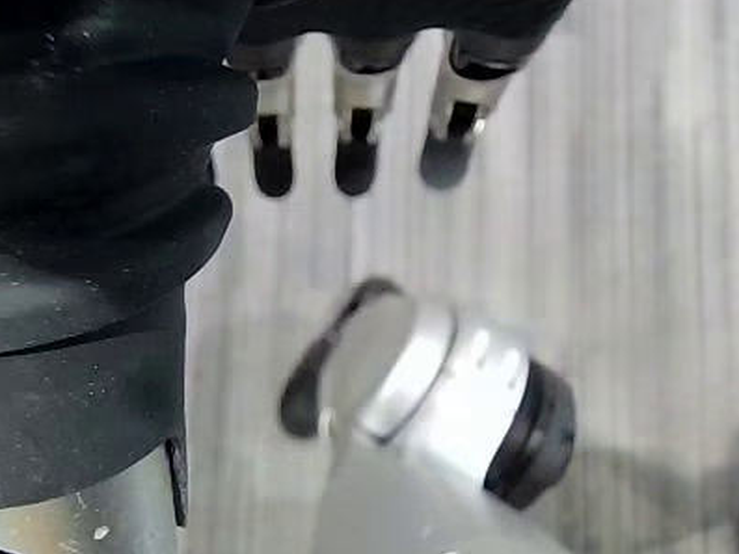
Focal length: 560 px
From the viewpoint of this photo, the spot at pixel (0, 363) is 60 millimetres away.
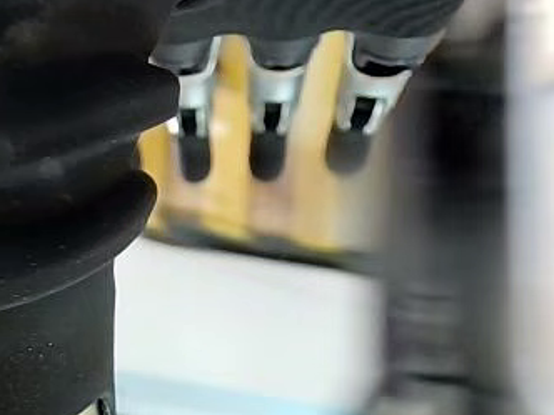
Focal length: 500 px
From the viewpoint of this photo, the spot at pixel (204, 160) is 173 millimetres away.
